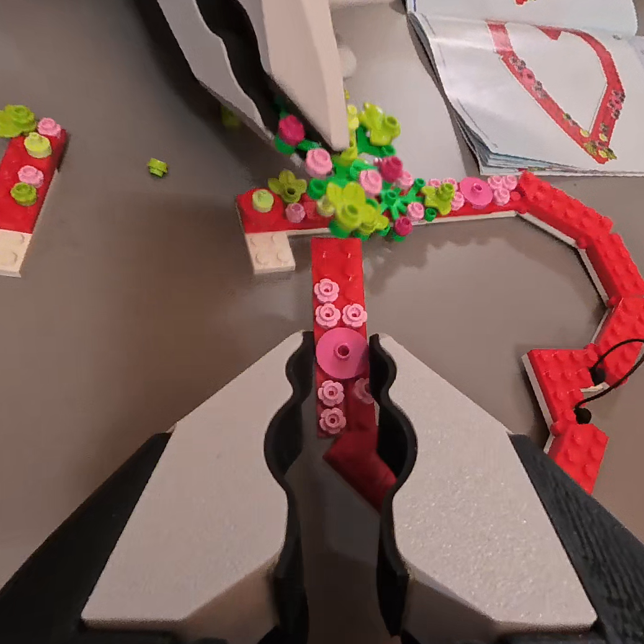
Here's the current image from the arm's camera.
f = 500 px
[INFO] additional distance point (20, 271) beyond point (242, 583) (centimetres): 10.9
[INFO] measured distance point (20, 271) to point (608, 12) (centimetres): 38.6
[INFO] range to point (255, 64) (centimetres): 16.6
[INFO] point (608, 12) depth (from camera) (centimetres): 35.0
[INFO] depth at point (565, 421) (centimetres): 17.1
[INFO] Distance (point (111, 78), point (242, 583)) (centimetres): 23.1
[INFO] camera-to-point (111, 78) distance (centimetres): 23.3
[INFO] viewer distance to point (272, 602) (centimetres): 6.7
